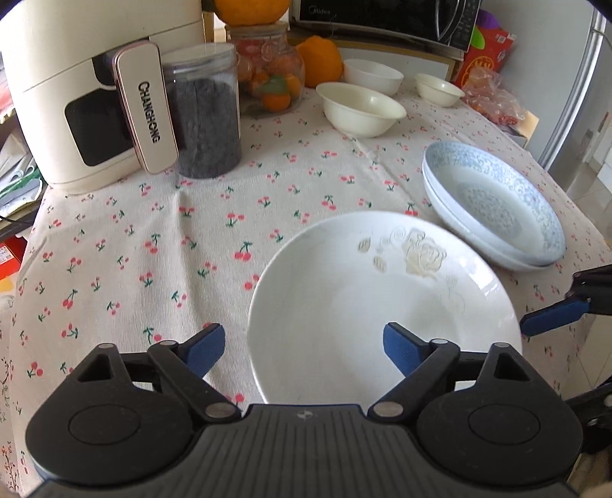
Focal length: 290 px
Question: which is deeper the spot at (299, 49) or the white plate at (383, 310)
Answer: The spot at (299, 49)

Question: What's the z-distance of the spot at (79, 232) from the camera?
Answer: 8.4 inches

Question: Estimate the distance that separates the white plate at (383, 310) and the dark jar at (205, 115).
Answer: 8.5 inches

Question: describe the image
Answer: A black gripper with blue tips is at a white plate with a floral design on a kitchen table, with more dishes, jars, a cream air-fryer-like appliance and a microwave around it.

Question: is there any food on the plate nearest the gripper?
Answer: No, that plate is empty.

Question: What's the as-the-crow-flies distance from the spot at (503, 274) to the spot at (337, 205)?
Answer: 6.7 inches

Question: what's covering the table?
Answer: A white tablecloth with a small red cherry print covers it.

